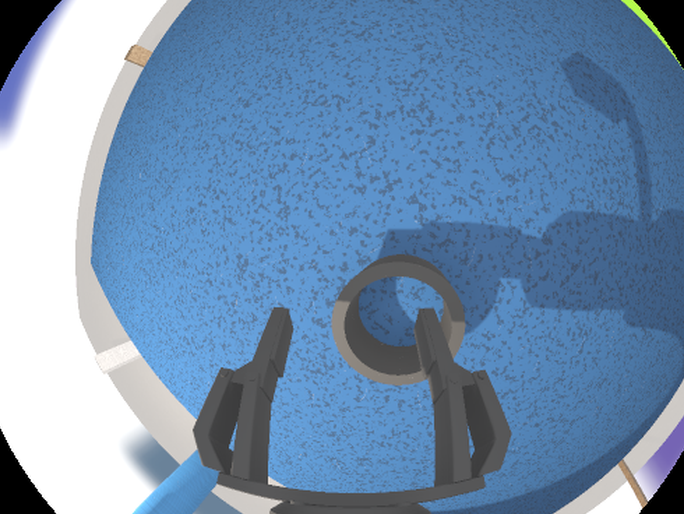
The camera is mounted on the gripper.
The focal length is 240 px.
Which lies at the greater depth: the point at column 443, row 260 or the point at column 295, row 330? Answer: The point at column 295, row 330.
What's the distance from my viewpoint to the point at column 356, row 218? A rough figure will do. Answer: 20 centimetres.
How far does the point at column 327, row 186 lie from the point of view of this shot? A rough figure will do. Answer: I'd estimate 21 centimetres.
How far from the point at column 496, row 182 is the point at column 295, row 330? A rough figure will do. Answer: Straight line: 24 centimetres.
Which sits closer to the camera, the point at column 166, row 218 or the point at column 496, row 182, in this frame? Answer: The point at column 496, row 182 sits closer.
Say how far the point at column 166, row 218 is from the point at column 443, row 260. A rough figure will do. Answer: Around 35 centimetres, point to point.
